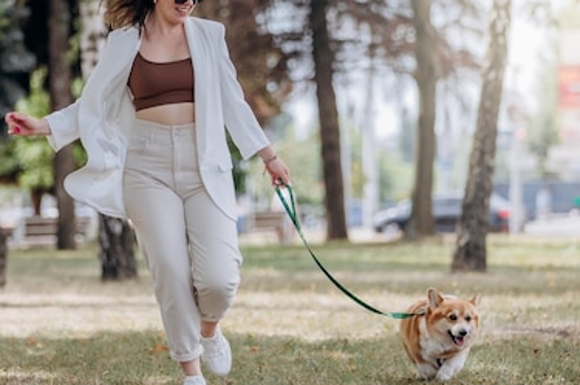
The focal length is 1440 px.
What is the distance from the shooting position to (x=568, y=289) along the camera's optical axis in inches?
611

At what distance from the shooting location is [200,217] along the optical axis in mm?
6987

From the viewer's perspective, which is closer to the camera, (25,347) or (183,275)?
(183,275)

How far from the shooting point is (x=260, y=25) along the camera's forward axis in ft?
101

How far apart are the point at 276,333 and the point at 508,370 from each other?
9.93ft

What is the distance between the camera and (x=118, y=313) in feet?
44.0

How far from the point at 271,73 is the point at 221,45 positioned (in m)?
24.2

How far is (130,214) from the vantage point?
7.06 meters

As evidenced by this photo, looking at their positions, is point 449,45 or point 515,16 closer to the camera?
point 515,16

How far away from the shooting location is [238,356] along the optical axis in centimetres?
961

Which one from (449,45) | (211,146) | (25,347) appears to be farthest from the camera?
(449,45)

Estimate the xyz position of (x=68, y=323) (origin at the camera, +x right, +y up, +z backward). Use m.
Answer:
(-1.90, -1.13, -12.32)

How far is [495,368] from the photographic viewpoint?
8663mm

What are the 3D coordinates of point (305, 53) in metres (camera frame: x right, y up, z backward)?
(0.33, 3.02, -31.16)

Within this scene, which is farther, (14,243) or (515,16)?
(14,243)

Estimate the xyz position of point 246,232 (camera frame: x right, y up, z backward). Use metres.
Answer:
(-1.24, -1.15, -41.22)

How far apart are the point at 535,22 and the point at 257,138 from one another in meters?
15.7

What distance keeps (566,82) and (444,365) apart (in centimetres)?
6023

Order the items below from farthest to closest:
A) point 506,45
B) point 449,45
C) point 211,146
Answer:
point 449,45
point 506,45
point 211,146

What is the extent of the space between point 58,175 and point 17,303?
15634 millimetres

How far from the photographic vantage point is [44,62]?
1378 inches

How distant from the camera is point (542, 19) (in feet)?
73.1

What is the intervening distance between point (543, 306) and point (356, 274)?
6058 mm
